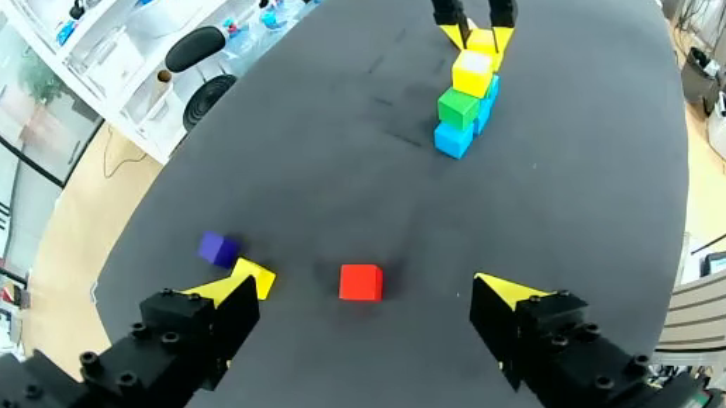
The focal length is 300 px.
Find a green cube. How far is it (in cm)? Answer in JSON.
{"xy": [456, 107], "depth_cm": 25.8}
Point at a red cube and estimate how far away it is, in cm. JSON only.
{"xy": [359, 279], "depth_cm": 23.4}
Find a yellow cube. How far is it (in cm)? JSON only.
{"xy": [472, 68], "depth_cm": 23.8}
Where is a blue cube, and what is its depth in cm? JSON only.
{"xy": [453, 141], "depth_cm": 27.8}
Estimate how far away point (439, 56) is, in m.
0.376
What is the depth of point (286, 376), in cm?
22.8
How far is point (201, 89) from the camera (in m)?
1.139
